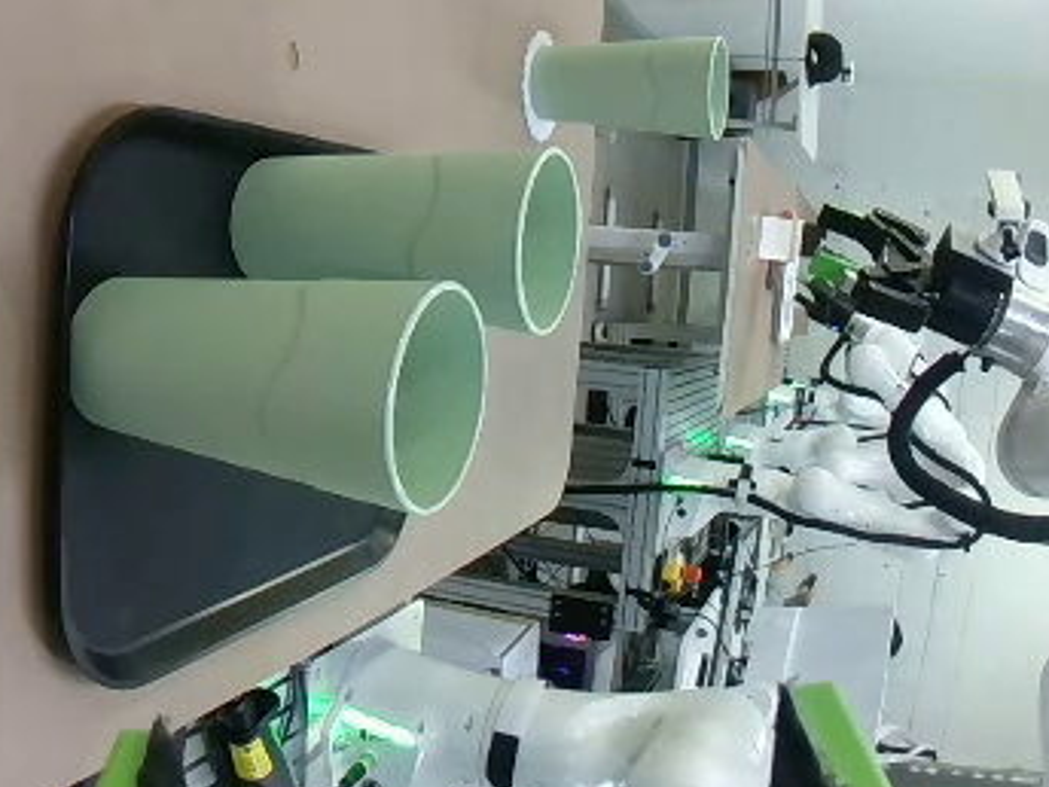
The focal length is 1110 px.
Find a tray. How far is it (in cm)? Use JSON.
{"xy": [175, 550], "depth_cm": 52.2}
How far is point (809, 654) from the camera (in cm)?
264.2
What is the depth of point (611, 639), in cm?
272.2
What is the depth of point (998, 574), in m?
4.493
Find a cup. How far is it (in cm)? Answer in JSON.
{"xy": [330, 382], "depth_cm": 37.4}
